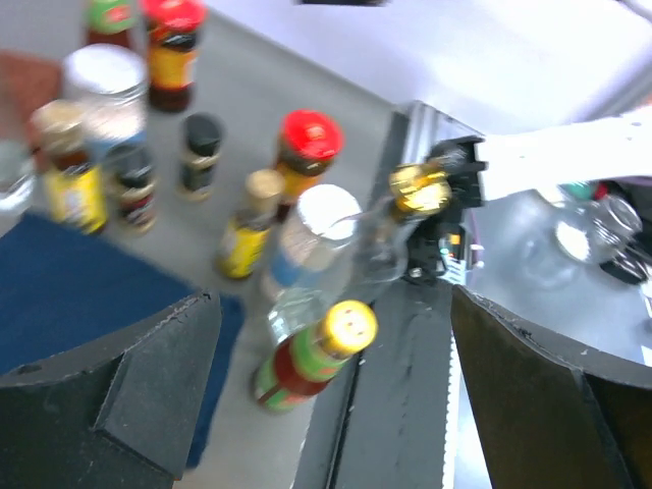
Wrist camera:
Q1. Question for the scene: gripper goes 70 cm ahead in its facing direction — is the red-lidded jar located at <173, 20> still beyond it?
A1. No

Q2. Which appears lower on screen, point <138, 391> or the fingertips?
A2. Point <138, 391>

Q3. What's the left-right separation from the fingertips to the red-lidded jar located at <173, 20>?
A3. 17.6 cm to the left

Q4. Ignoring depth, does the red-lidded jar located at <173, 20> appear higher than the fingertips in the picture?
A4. Yes

